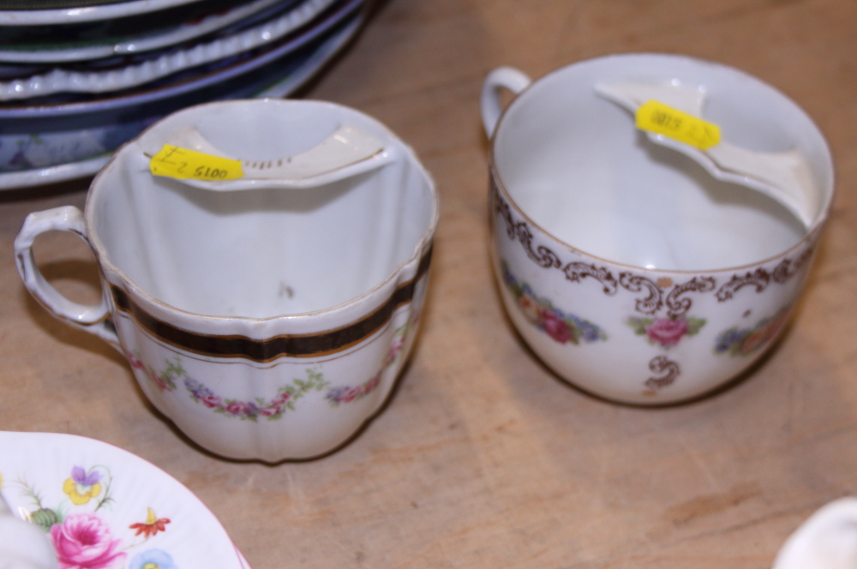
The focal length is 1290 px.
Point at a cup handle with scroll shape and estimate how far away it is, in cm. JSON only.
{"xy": [45, 290], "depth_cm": 33.0}
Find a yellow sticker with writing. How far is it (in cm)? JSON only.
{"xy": [193, 164], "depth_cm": 34.6}
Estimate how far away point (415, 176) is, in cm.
35.5
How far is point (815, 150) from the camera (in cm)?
37.1
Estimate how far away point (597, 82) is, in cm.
40.0
